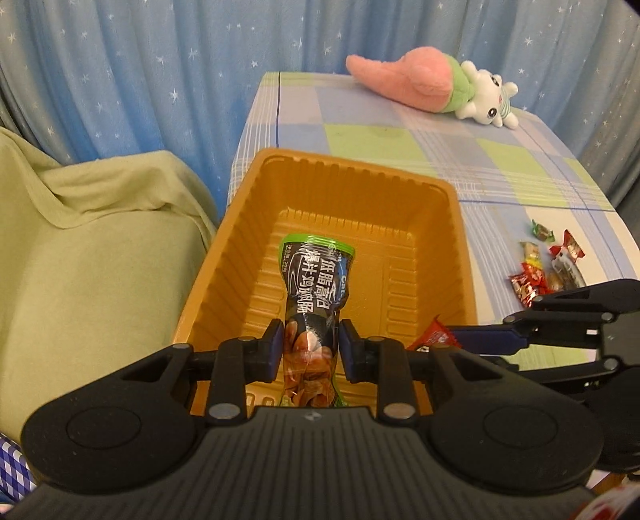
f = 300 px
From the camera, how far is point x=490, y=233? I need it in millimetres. ~341 millimetres
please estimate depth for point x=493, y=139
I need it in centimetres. ~49.2 centimetres
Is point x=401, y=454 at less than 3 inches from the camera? yep
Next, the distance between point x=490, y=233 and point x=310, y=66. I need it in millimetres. ~582 millimetres
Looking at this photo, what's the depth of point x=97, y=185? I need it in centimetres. ~68.8 centimetres
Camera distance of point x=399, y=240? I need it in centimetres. ~32.4 centimetres
